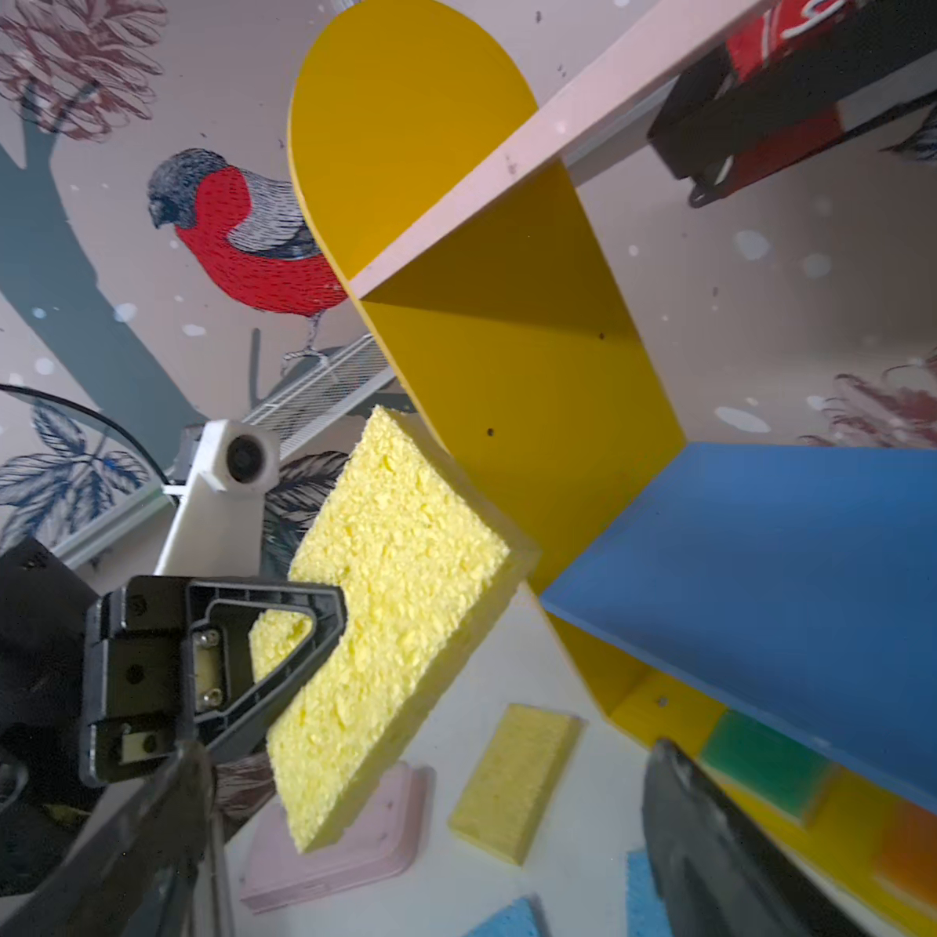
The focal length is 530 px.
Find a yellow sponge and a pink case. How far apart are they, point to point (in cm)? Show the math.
Yellow sponge: pixel (427, 560), depth ~ 15.6 cm
Pink case: pixel (286, 877), depth ~ 49.5 cm
Gap in the image plane ~ 36.2 cm
Depth gap = 49.5 - 15.6 = 33.9 cm
Straight-line distance = sqrt(gap in the image plane**2 + depth gap**2) = sqrt(36.2**2 + 33.9**2) = 49.6 cm
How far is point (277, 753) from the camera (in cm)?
18.9
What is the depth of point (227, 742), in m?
0.19
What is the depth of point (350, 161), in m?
0.34
